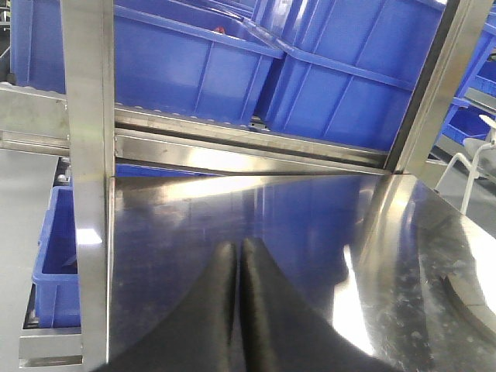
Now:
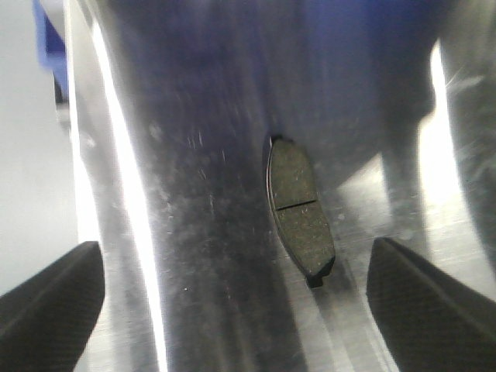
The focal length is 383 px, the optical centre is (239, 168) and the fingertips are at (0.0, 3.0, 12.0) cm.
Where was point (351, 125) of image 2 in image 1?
[281, 284]
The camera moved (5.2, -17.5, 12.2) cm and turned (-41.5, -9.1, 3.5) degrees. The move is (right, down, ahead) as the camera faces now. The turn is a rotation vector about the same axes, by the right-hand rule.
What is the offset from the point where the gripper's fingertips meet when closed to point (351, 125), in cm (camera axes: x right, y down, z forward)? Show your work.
Same point in image 1: (281, 284)
Lens distortion: small
Corrected for the turn = (281, 284) rotated by (41.5, 9.1, -3.5) degrees = (350, -15)
Parallax in y = -15 − 125 = -140 px
Pixels from centre = -15 − 168 = -183 px
Depth = (focal length × move down − pixels from centre × move ahead) ÷ parallax = (383 × (-17.5) − (-183) × 12.2) ÷ (-140) = (-6702.5 − (-2232.6)) ÷ (-140) = -4469.9 ÷ (-140) = 31.9 cm
Right of the camera = (x − centre x) × depth ÷ focal length = (351 − 239) × 31.9 ÷ 383 = 9.3 cm
Down from the camera = (y − centre y) × depth ÷ focal length = (125 − 168) × 31.9 ÷ 383 = -3.6 cm
Offset = (right, down, depth) − fingertips = (9.3, -3.6, 31.9) − (0.0, 3.0, 12.0) = (9.3, -6.6, 19.9) cm
Between the fingers? no
